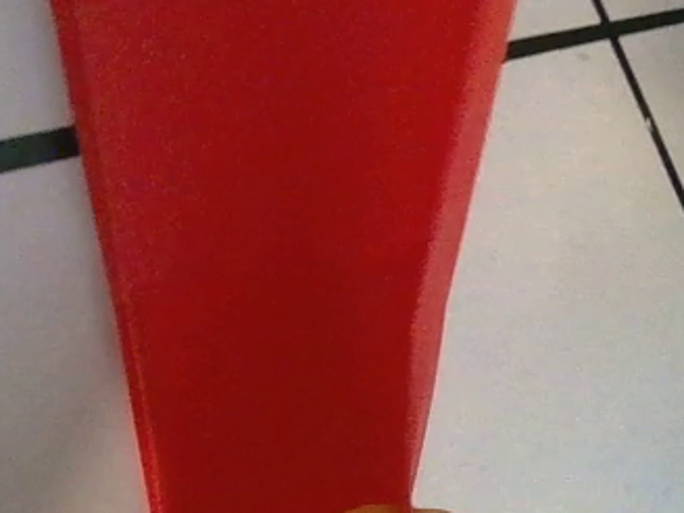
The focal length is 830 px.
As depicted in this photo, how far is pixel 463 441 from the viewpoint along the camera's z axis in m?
0.12

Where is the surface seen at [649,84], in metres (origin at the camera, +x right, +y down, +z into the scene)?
(0.068, -0.038, 0.179)

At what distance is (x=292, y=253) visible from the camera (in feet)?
0.36

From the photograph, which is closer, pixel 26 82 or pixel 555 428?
pixel 26 82

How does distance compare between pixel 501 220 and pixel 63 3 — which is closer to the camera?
pixel 63 3

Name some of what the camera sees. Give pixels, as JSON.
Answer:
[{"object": "featherlight paper plane", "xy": [290, 117]}]

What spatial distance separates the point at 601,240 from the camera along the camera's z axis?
154mm

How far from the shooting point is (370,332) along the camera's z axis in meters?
0.11

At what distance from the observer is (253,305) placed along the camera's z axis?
0.343ft

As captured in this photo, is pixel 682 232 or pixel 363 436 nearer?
pixel 363 436

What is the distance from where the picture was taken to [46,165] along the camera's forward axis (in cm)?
9.8

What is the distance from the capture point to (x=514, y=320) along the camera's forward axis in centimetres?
13.4

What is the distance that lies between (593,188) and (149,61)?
0.09 metres

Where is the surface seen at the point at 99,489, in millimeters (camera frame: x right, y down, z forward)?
(-26, 25, 91)

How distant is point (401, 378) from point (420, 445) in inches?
0.44

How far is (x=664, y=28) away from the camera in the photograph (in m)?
0.19

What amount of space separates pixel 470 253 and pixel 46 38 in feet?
0.23

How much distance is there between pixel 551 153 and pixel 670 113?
4.6 cm
